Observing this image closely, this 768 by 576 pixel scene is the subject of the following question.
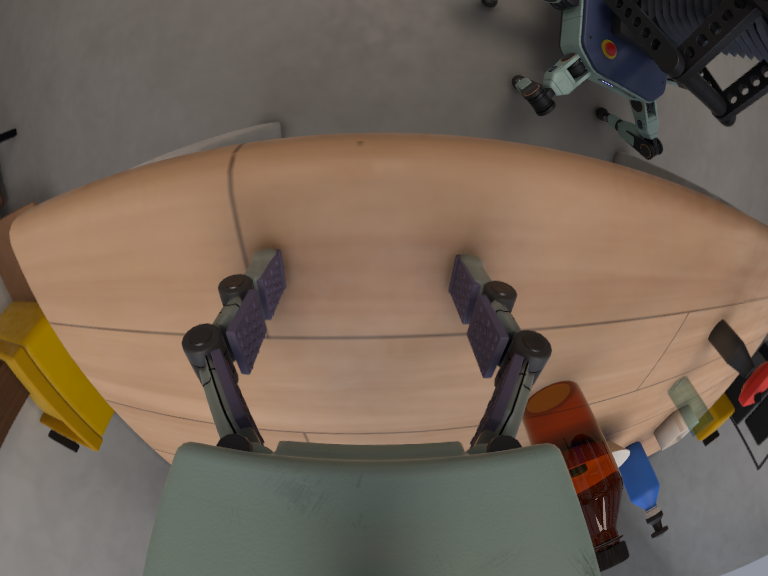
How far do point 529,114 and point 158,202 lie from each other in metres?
0.962

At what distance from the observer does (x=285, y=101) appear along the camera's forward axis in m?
0.703

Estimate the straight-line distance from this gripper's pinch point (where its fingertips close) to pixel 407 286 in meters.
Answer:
0.025

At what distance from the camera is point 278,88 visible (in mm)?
678

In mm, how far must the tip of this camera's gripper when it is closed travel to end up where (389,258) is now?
16

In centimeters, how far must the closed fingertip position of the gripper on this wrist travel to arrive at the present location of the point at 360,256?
1.3

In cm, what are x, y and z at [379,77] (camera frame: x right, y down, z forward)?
(-1.2, -57.4, 68.2)

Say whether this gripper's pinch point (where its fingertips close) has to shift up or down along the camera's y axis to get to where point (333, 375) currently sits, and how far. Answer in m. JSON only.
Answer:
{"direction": "down", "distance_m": 0.062}

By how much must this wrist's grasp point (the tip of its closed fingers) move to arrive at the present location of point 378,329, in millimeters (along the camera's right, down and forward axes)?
(4, 27, 31)

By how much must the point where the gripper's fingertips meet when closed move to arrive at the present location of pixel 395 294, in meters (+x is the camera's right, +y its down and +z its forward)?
(0.014, 0.007, 0.017)

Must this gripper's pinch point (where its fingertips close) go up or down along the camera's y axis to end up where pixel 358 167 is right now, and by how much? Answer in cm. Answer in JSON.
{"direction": "up", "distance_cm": 4.8}

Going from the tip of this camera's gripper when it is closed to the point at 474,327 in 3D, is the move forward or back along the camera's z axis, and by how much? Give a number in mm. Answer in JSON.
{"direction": "back", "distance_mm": 21}

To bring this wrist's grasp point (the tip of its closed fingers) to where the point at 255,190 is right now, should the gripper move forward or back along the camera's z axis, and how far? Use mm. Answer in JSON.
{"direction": "back", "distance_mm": 18}

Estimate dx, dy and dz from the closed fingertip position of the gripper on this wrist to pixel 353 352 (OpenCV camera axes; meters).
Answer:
(-0.011, 0.043, 0.041)

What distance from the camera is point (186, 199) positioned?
120 mm

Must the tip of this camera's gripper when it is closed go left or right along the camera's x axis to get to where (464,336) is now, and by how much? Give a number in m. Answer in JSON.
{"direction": "right", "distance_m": 0.057}

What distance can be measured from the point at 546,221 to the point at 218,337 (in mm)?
153

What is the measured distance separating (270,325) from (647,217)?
0.792 ft

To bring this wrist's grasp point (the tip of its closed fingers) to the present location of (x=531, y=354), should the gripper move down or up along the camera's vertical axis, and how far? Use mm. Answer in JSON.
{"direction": "down", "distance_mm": 25}

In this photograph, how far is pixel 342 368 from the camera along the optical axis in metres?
0.190
